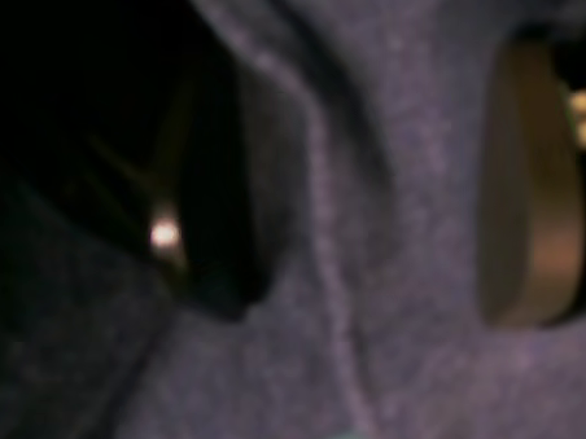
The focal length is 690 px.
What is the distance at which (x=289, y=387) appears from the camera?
11.7cm

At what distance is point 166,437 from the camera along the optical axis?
11.3 centimetres

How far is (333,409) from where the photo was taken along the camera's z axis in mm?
120

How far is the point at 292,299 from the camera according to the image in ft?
0.374

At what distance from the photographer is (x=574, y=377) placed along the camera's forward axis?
15.0 cm

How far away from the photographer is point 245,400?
4.56 inches

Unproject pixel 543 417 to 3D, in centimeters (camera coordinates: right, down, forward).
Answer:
(5.7, 4.5, 15.0)

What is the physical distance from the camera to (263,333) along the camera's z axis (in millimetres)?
115

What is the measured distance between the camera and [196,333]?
11.4 centimetres

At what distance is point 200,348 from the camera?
114mm

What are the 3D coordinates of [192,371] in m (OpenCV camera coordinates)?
(-0.016, 0.025, 0.114)
